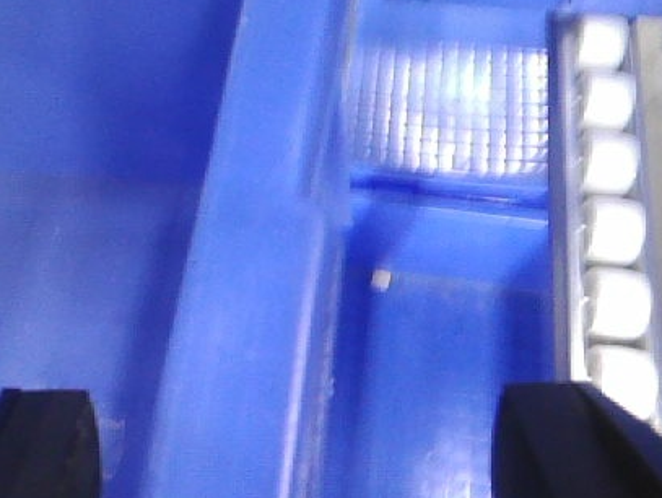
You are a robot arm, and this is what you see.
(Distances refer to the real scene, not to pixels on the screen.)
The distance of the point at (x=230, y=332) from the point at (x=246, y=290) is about 0.7 centimetres.
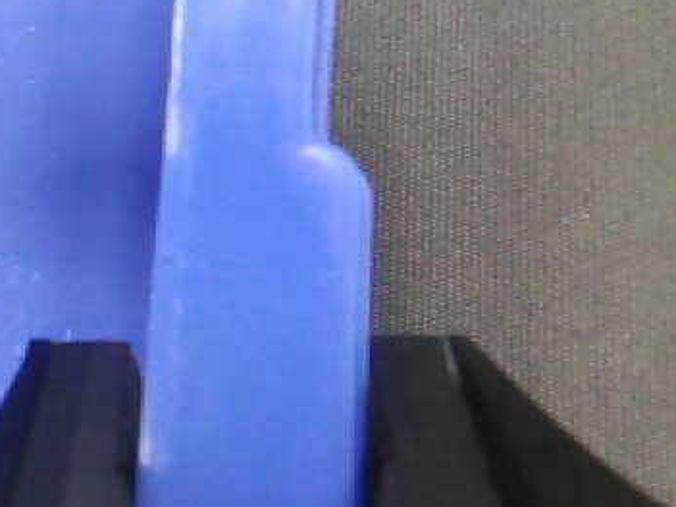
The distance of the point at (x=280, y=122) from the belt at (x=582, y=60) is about 25.1 centimetres.
